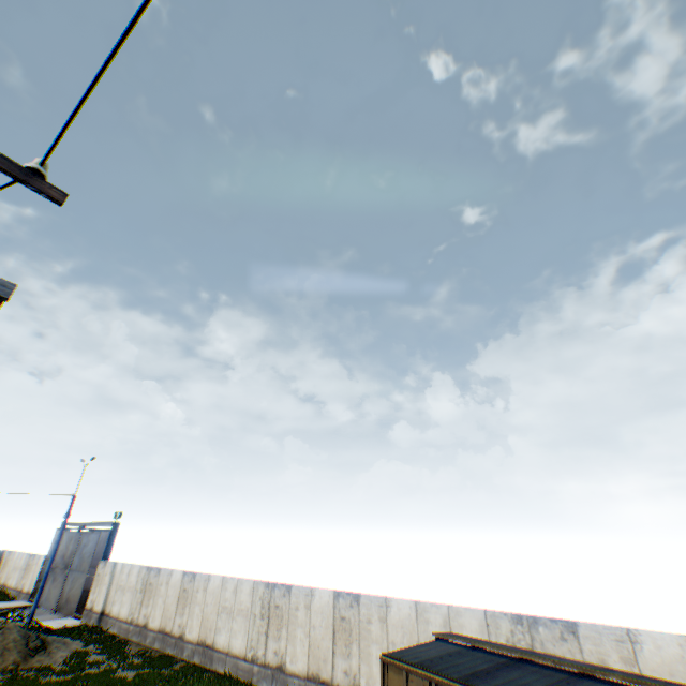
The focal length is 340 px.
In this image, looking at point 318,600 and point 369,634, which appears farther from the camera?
point 318,600

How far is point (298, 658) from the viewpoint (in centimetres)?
1395

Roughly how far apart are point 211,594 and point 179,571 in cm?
344

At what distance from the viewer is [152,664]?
55.1 ft

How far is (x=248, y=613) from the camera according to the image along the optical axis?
16.2m

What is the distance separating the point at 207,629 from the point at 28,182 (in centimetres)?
2180

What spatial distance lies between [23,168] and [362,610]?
16065 mm

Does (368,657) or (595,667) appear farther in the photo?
(368,657)

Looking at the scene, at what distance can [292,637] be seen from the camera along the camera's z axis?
47.5 ft

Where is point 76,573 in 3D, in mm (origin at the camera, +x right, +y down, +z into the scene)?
(-21186, 18372, 27281)

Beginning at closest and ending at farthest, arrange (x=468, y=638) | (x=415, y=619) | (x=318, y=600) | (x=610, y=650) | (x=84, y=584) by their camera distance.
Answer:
(x=468, y=638) → (x=610, y=650) → (x=415, y=619) → (x=318, y=600) → (x=84, y=584)

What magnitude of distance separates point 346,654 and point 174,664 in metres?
10.4

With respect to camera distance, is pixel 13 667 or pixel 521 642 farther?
pixel 13 667

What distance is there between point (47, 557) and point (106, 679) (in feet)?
78.0

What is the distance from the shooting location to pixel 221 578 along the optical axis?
1805 centimetres

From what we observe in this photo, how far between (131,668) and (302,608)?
9471 mm

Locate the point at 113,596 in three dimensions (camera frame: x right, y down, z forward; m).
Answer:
(-15.38, 16.95, 22.94)

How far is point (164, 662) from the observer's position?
16.9 m

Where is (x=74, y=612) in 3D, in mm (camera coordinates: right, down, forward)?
(-19766, 19845, 25250)

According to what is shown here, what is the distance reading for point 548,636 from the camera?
993 cm

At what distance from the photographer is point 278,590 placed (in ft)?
51.7

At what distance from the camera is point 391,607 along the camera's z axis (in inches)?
499

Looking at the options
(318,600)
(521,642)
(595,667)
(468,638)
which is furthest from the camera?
(318,600)
